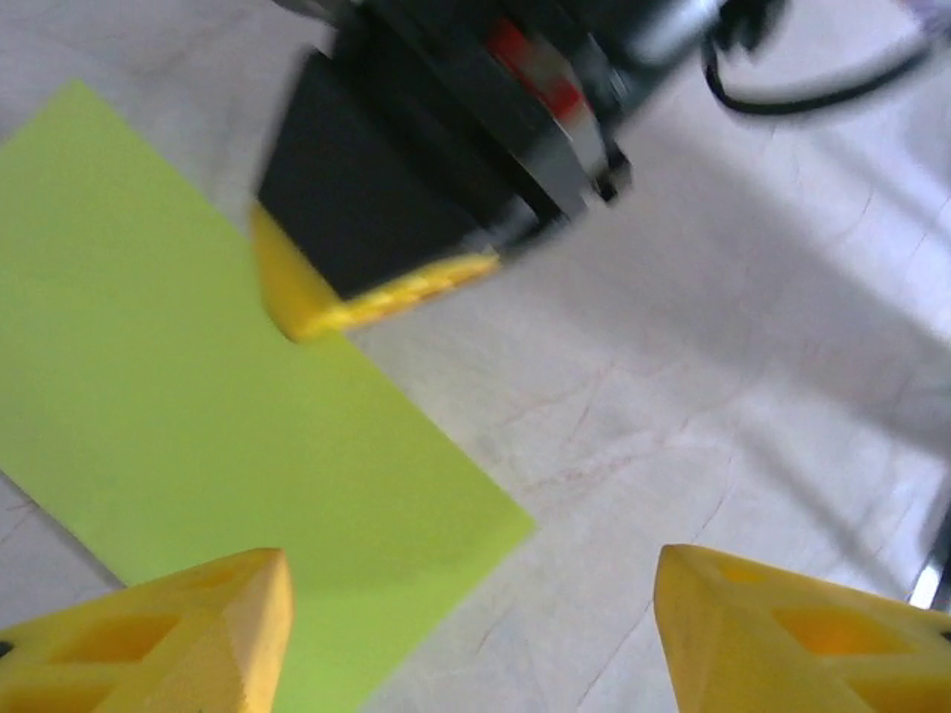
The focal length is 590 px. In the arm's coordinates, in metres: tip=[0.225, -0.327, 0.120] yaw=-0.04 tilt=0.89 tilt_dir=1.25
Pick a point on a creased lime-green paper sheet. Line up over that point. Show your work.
Creased lime-green paper sheet: at (186, 437)
Spot straight below the gripper: (372, 586)
Error right in the picture ≈ -0.058 m
Error up in the picture ≈ 0.042 m
Picture right, in the arm's axes = (cos(yaw), sin(yaw)) = (cos(-0.04), sin(-0.04)) = (0.999, -0.040)
Picture up, in the arm's axes = (-sin(yaw), cos(yaw)) = (0.040, 0.999)
Move = error right · picture right + error up · picture up = -0.058 · (0.999, -0.040) + 0.042 · (0.040, 0.999) = (-0.056, 0.044) m
Goal = tip + move = (0.225, -0.327) + (-0.056, 0.044) = (0.169, -0.283) m
Length of the move = √((-0.056)² + 0.044²) = 0.071 m
Already lined up (within 0.02 m)? 0.071 ≥ 0.02, so no
